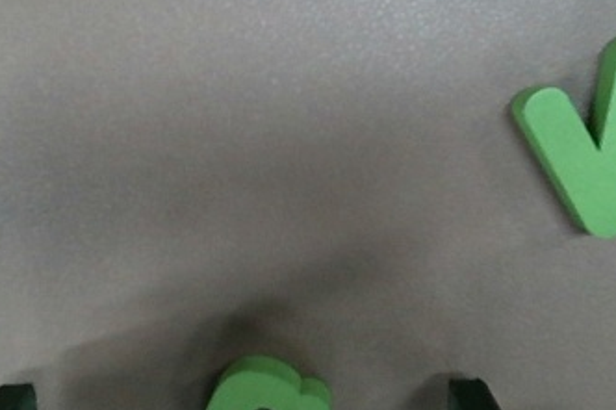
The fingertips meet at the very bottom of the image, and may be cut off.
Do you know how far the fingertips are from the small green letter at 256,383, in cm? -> The gap is 2.2 cm.
